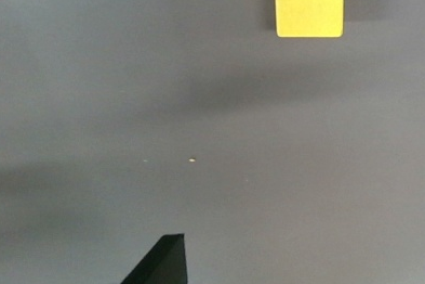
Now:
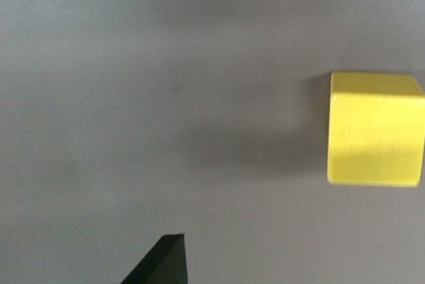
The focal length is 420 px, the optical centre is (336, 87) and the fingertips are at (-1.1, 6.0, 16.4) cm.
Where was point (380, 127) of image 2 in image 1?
out of view
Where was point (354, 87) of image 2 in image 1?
out of view
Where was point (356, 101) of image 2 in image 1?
out of view
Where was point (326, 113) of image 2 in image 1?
out of view
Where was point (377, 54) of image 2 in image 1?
out of view
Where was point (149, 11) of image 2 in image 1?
out of view
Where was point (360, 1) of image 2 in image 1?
out of view
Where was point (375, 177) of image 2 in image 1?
[310, 30]
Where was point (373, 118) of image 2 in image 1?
out of view
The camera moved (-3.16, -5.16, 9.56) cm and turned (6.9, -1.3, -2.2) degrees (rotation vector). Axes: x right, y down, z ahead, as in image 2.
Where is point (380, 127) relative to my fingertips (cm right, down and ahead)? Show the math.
In image 1: out of view, so can't triangulate
Depth by eye ≈ 21.3 cm
Right of the camera = (x - centre x) × depth / focal length = (380 - 336) × 21.3 / 420 = 2.2 cm
Down from the camera = (y - centre y) × depth / focal length = (127 - 87) × 21.3 / 420 = 2.0 cm
Offset = (right, down, depth) - fingertips = (2.2, 2.0, 21.3) - (-1.1, 6.0, 16.4) = (3.3, -4.0, 4.9) cm
If I closed now, would that point be between the fingertips? no
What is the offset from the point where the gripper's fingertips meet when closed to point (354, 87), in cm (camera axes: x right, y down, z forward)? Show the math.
In image 1: out of view, so can't triangulate
Depth by eye ≈ 22.3 cm
Right of the camera = (x - centre x) × depth / focal length = (354 - 336) × 22.3 / 420 = 1.0 cm
Down from the camera = (y - centre y) × depth / focal length = (87 - 87) × 22.3 / 420 = 0.0 cm
Offset = (right, down, depth) - fingertips = (1.0, 0.0, 22.3) - (-1.1, 6.0, 16.4) = (2.1, -6.0, 5.9) cm
If I closed now, would that point be between the fingertips? no
